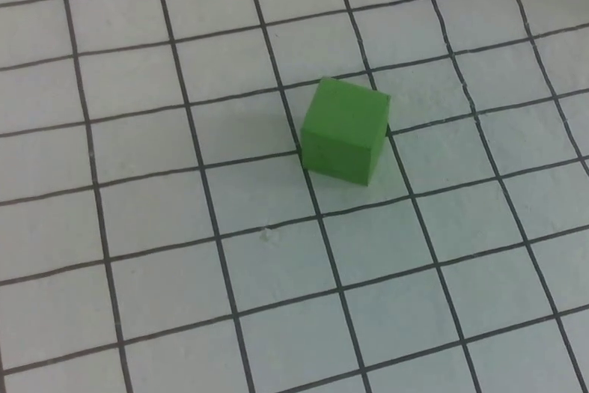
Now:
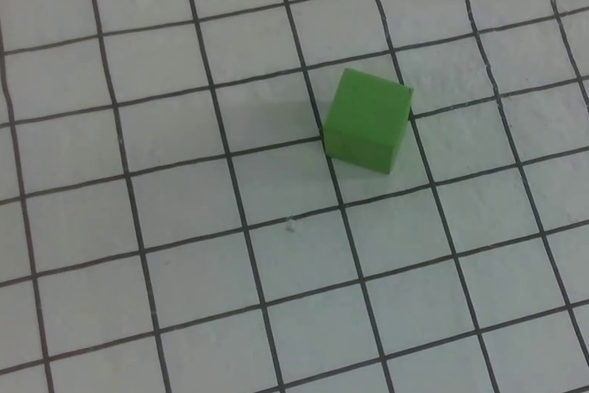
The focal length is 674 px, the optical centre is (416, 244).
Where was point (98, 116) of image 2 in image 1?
[69, 131]
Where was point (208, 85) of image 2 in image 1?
[183, 103]
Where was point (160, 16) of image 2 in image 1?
[136, 37]
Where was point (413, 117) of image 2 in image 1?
[391, 133]
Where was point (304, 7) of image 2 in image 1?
[280, 29]
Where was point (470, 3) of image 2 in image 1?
[445, 26]
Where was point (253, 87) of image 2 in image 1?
[229, 109]
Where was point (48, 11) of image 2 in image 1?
[23, 33]
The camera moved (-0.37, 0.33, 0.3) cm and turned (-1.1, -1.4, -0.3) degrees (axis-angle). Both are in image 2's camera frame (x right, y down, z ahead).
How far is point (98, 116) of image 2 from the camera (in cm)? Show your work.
Same point in image 1: (69, 131)
Lens distortion: small
Corrected for the turn = (69, 131) rotated by (1.1, 1.4, 0.3) degrees = (89, 117)
Disparity in x = 89 - 98 = -9 px, too small to triangulate
Depth by eye ≈ 34.7 cm
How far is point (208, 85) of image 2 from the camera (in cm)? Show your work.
Same point in image 1: (183, 103)
Lens distortion: small
Corrected for the turn = (183, 103) rotated by (1.1, 1.4, 0.3) degrees = (201, 89)
Disparity in x = 201 - 208 = -7 px, too small to triangulate
Depth by eye ≈ 35.8 cm
